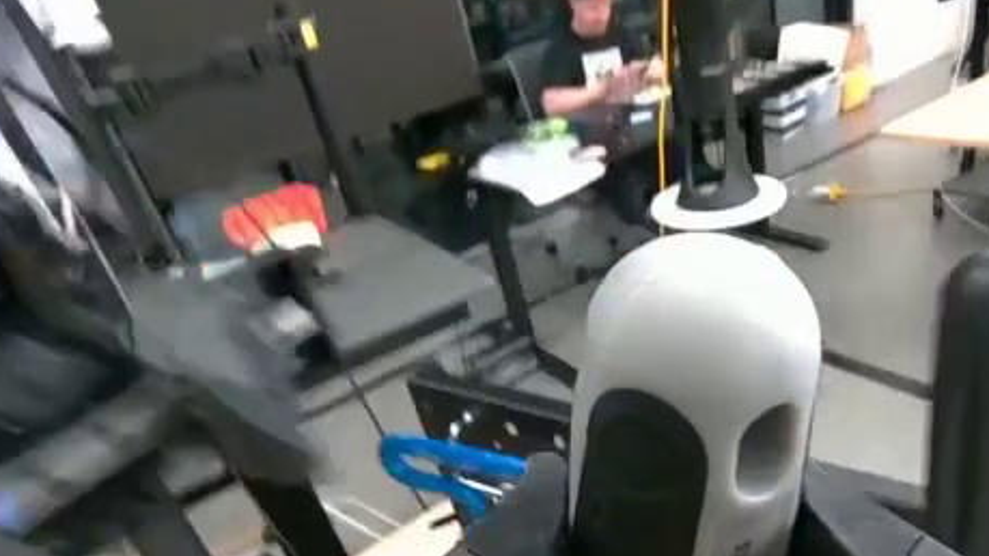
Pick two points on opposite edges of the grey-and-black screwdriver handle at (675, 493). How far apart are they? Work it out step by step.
True size ~ 2.7 cm
Edges: (571, 478), (796, 512)
Size in the image = sqrt((796 - 571)**2 + (512 - 478)**2) = 228 px
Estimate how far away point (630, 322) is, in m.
0.08
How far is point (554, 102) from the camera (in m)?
2.82
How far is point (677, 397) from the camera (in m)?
0.07
